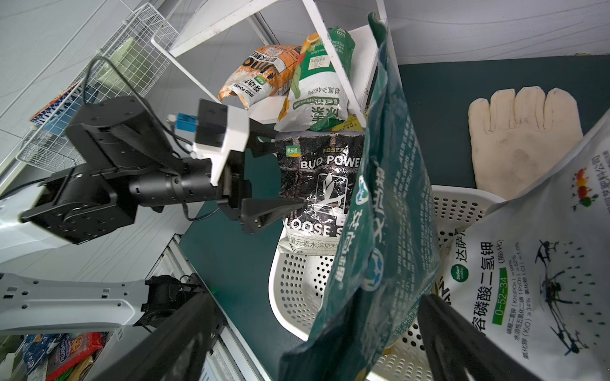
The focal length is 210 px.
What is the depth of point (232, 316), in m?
0.490
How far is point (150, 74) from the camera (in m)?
0.460
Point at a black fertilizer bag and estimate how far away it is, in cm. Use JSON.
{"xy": [321, 184], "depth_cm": 28.5}
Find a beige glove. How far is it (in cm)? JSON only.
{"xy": [522, 138], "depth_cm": 35.5}
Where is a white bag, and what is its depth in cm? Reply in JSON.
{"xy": [545, 280], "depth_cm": 16.5}
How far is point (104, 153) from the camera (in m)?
0.212
